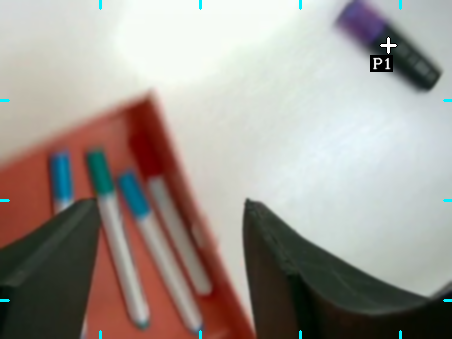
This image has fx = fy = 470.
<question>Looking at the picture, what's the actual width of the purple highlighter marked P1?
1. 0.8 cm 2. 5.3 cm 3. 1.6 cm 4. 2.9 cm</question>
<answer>4. 2.9 cm</answer>
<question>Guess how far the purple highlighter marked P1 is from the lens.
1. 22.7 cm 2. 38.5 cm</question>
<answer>2. 38.5 cm</answer>
